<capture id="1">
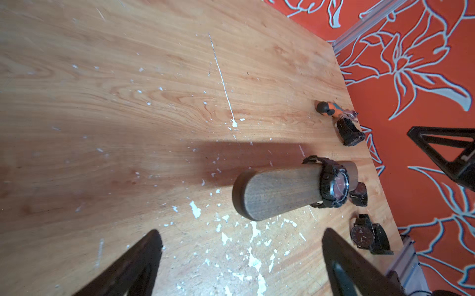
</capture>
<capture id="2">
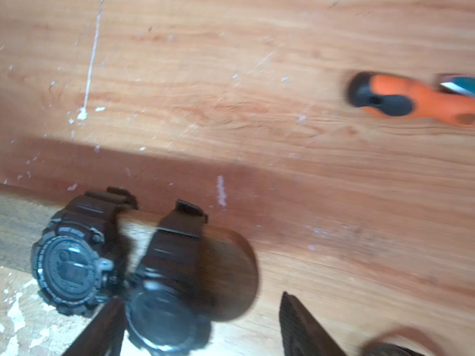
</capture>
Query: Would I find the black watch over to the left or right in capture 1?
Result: right
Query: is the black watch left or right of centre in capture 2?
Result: left
